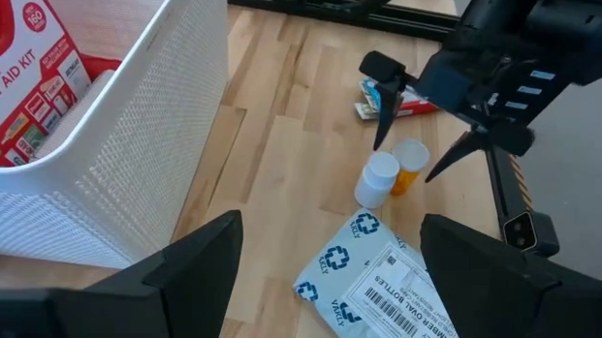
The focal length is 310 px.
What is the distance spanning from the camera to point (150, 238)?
0.305 m

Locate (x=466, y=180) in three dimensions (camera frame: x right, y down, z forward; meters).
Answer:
(0.249, 0.017, 0.468)

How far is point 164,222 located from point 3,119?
0.197m

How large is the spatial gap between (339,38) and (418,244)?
44.2cm

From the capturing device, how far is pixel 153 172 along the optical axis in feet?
0.913

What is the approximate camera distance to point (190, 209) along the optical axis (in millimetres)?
394

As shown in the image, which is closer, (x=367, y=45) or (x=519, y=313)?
(x=519, y=313)

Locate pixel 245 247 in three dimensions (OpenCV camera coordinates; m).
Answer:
(-0.066, 0.094, 0.375)

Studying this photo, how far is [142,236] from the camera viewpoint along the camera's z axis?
286 mm

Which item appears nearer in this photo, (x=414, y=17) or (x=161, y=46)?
(x=161, y=46)

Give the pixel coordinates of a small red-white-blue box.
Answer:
(405, 105)

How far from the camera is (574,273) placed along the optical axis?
0.063 m

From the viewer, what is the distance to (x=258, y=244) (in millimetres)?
379

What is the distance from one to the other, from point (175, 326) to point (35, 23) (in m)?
0.444

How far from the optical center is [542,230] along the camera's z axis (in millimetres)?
352

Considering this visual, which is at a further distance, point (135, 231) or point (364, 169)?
point (364, 169)

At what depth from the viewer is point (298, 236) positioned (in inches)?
15.34

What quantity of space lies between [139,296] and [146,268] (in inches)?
0.56
